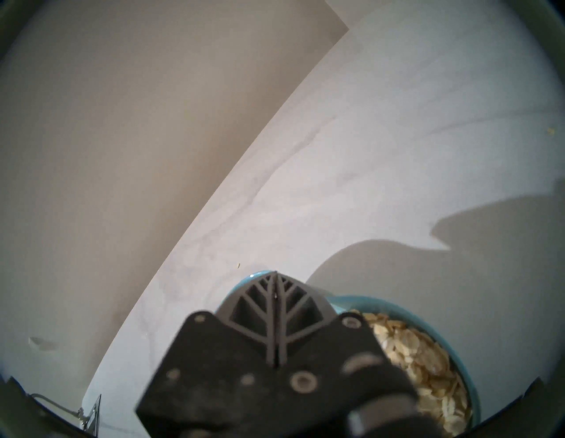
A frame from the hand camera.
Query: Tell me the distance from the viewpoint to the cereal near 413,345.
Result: ~2.9 inches
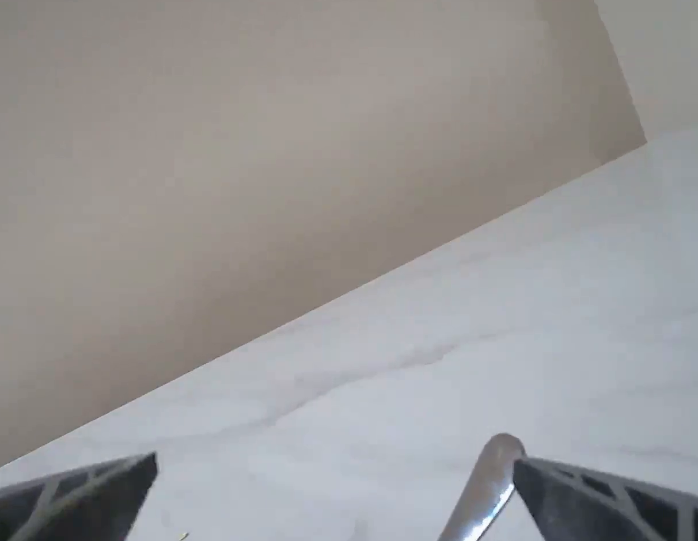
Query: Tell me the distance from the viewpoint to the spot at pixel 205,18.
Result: ~34.5 inches
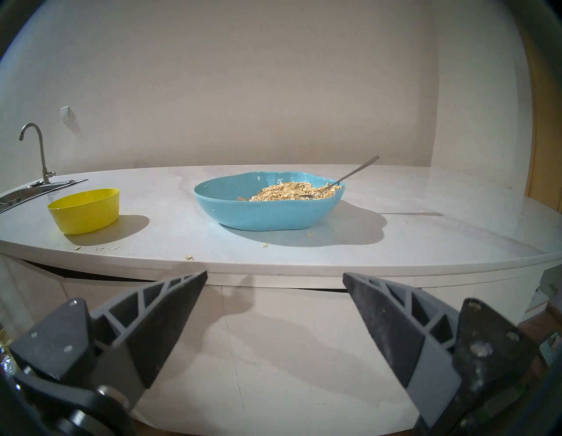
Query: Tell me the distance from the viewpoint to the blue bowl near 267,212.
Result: ~10.2 inches
